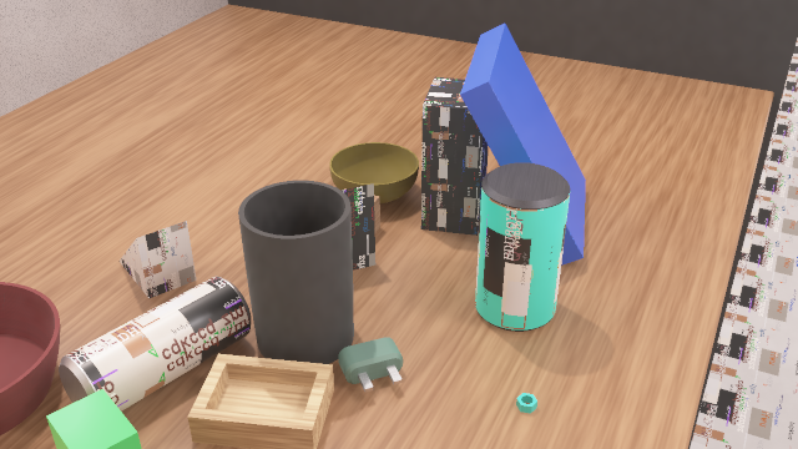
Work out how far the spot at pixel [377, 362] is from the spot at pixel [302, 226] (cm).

12.2cm

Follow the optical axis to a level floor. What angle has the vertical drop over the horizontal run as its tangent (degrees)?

33°

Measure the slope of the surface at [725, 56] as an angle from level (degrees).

90°

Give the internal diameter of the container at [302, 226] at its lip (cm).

7.2cm

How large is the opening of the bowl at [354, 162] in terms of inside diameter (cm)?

8.5cm

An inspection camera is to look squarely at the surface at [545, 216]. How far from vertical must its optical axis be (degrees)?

90°

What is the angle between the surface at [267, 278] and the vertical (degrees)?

1°

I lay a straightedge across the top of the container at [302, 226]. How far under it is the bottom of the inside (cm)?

11.6cm

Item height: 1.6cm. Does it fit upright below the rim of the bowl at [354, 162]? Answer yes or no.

Yes

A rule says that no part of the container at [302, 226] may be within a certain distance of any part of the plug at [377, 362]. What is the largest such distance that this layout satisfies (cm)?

0.8cm

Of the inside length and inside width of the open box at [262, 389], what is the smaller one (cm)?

4.6cm

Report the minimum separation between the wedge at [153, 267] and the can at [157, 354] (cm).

5.7cm

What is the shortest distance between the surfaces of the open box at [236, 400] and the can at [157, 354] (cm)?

1.0cm

